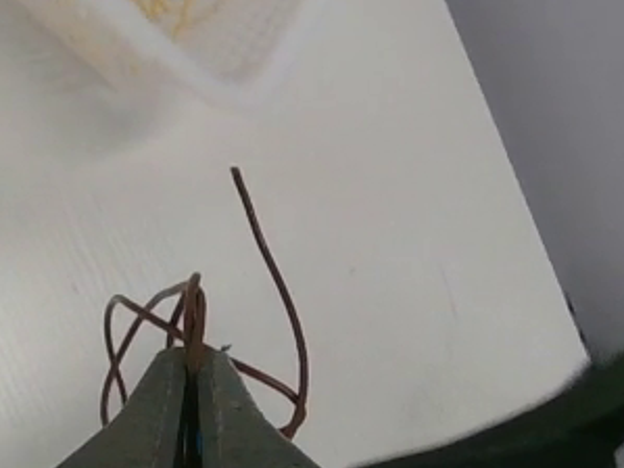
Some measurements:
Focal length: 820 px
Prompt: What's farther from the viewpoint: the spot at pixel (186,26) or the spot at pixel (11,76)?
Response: spot at pixel (186,26)

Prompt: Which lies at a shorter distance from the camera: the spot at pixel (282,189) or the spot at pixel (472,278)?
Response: spot at pixel (282,189)

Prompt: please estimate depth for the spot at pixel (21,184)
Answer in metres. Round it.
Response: 0.43

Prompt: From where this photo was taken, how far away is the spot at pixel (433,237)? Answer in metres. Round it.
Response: 0.64

